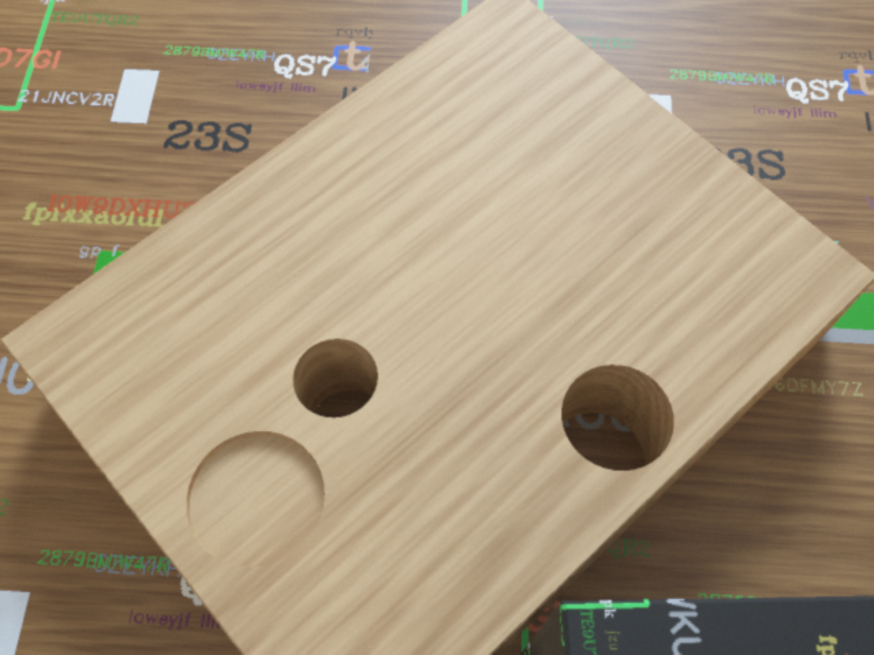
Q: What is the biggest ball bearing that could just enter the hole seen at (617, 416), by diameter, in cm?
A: 3 cm.
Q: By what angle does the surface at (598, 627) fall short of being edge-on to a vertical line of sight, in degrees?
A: 90 deg.
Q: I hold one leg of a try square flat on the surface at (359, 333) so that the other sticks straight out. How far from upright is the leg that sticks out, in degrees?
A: 0 deg.
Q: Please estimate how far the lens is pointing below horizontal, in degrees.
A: 65 deg.
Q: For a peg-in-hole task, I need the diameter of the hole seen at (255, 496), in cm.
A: 4 cm.
